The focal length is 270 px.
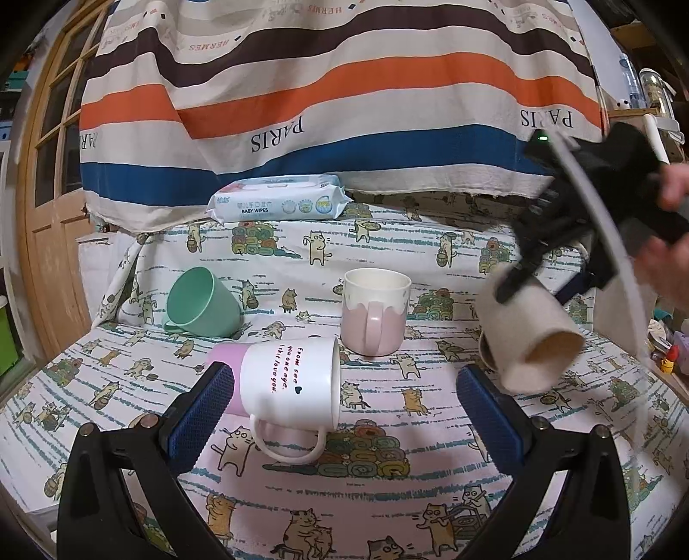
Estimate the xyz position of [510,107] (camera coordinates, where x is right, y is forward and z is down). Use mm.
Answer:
(283, 301, -306)

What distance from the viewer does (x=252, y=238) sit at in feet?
1.234

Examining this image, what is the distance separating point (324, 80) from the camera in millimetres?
353

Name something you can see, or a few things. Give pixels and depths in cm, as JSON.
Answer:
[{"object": "pink mug", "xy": [373, 317], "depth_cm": 29.2}, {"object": "white mug", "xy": [289, 384], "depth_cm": 17.5}, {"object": "cat-print cloth", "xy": [388, 496], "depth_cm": 14.2}]

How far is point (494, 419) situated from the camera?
0.071 metres

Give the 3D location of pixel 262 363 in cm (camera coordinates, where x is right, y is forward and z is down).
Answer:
(-6.0, 18.5, 5.6)

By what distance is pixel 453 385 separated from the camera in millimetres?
266

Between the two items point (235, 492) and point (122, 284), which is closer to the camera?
point (235, 492)

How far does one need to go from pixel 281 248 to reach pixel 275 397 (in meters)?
0.250

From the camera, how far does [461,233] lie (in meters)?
0.388

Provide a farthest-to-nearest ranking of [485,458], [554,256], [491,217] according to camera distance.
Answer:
[491,217]
[554,256]
[485,458]

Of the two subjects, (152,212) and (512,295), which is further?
(152,212)

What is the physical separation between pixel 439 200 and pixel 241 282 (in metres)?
0.428

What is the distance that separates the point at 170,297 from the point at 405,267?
0.354 metres

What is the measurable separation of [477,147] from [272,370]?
0.397 m

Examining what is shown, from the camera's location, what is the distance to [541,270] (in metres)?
0.412

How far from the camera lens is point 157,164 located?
0.311m

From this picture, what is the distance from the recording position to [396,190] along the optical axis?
0.427 metres
